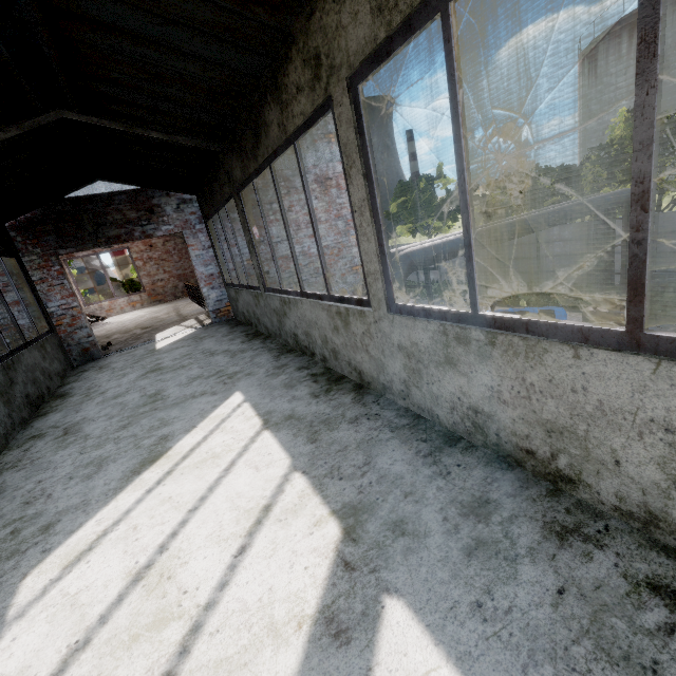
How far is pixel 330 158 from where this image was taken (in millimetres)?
9008

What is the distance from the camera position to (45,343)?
19.8 ft

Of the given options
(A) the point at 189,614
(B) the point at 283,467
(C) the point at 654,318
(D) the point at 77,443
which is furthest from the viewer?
(C) the point at 654,318

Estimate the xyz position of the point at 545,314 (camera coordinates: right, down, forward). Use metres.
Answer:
(5.30, -0.61, 8.63)

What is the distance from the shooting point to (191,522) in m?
2.06

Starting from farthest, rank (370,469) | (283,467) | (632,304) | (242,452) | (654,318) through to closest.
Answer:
(654,318), (242,452), (283,467), (370,469), (632,304)

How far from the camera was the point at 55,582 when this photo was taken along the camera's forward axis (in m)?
1.85

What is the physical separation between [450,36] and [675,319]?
17.7m

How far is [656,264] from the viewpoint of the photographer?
16688 mm

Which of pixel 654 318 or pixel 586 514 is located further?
pixel 654 318

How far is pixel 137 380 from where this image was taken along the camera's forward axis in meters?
5.12

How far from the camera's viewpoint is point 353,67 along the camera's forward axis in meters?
2.01

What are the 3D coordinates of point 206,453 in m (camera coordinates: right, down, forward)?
(-1.07, 0.94, 2.76)

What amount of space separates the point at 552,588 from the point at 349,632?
805 millimetres

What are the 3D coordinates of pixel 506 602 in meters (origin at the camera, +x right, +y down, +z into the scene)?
(0.64, 1.01, 1.29)

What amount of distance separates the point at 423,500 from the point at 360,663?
788 mm

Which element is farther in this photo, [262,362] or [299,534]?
[262,362]

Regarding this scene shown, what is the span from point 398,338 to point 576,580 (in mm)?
1609

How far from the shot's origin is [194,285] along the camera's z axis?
1090cm

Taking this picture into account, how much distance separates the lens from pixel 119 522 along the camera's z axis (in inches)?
86.5

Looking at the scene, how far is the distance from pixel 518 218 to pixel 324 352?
9037 mm

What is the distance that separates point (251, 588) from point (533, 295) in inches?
905

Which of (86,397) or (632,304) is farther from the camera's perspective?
(86,397)
